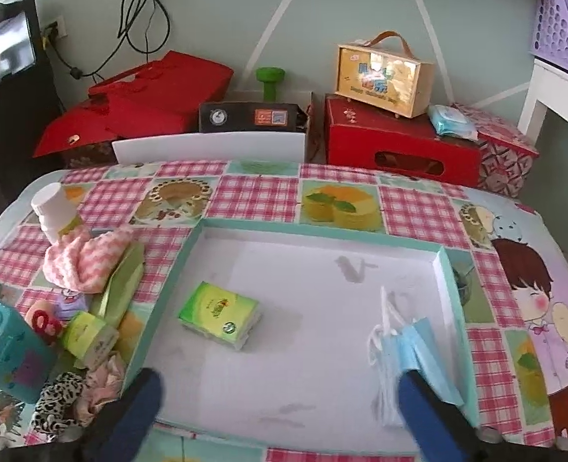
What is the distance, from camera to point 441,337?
0.863 ft

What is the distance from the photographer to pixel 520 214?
430mm

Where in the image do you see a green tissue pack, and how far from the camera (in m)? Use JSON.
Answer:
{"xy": [219, 313], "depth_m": 0.258}

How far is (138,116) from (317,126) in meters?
0.400

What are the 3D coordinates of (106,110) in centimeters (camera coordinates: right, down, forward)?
(-42.9, -31.8, 62.6)

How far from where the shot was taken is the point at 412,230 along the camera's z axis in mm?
388

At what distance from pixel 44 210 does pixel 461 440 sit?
432 millimetres

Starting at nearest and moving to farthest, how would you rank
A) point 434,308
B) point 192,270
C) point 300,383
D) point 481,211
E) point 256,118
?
point 300,383, point 434,308, point 192,270, point 481,211, point 256,118

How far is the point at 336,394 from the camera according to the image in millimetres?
224

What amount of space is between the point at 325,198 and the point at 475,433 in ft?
1.270

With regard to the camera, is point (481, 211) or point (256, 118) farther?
point (256, 118)

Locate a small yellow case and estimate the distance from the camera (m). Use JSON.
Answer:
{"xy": [383, 74], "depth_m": 0.574}

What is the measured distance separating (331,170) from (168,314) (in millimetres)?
337

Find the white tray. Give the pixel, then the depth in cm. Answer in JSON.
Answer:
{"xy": [321, 355], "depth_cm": 25.3}

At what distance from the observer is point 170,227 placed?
0.394 meters

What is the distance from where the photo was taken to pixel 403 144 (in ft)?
1.814

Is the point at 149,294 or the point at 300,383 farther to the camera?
the point at 149,294

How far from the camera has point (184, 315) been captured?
0.850 feet

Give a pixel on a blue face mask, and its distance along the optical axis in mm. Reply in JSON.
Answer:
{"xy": [415, 360], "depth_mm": 224}

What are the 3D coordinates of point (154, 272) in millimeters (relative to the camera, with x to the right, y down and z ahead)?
(-152, 45, 333)

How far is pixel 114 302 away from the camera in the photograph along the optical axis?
286mm
